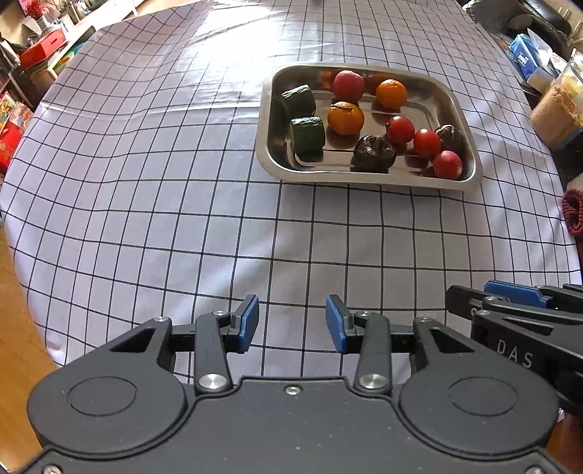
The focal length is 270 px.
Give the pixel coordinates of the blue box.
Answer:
(523, 55)

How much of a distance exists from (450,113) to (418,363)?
344 mm

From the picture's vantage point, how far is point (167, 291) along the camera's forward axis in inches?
9.80

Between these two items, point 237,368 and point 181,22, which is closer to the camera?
point 237,368

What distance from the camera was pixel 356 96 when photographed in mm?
303

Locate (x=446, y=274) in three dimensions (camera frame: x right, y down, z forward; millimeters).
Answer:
(158, 37, 251)

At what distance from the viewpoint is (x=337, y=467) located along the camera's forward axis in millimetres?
35

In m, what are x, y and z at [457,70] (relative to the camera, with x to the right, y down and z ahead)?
(0.299, -0.309, 0.359)

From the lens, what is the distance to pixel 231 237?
0.872 feet

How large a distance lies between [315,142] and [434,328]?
23.5 centimetres

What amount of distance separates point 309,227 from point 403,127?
0.162 m

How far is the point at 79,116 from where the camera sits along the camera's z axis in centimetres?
30.9

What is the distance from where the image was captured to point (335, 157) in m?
0.293

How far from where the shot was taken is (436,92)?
0.991ft

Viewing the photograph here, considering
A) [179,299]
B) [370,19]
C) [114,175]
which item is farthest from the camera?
[370,19]

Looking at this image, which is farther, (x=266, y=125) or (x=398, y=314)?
(x=266, y=125)

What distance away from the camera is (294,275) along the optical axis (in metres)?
0.254

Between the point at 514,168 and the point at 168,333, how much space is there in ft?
1.462
